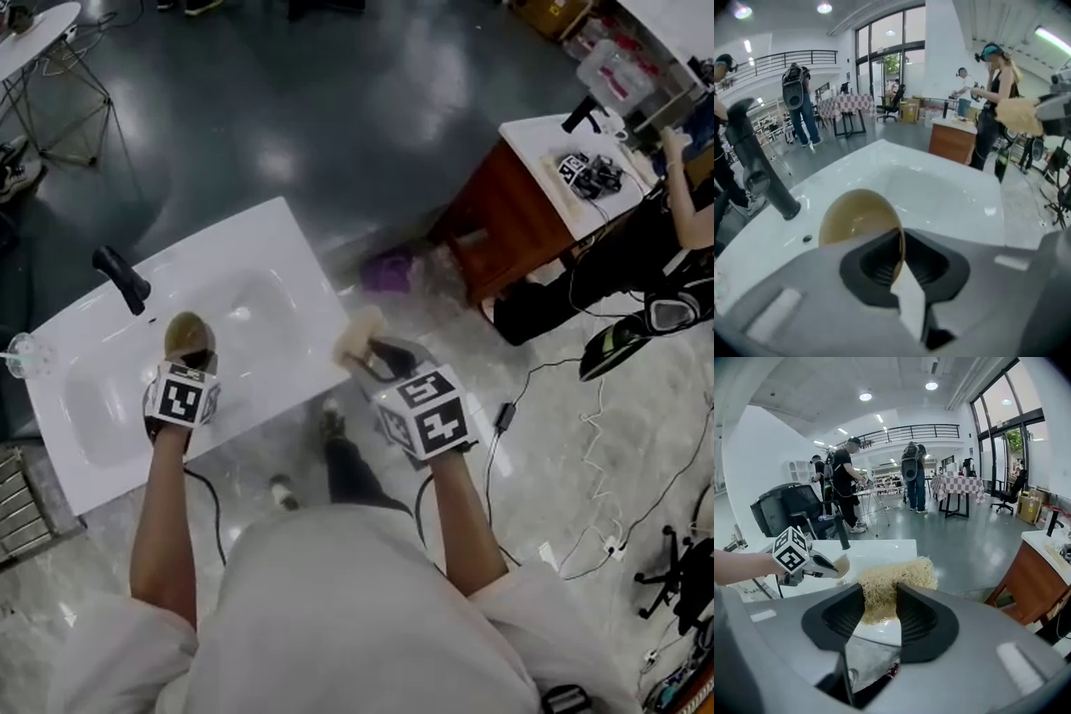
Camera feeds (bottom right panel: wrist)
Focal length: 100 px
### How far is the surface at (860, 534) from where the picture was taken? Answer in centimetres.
179.0 centimetres

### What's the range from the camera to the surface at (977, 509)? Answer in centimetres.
220.0 centimetres

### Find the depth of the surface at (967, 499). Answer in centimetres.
167.4 centimetres

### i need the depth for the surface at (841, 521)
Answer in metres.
0.473 metres

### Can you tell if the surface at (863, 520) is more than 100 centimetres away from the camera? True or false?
true

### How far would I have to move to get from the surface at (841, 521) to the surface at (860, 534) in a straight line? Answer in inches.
53.3 inches

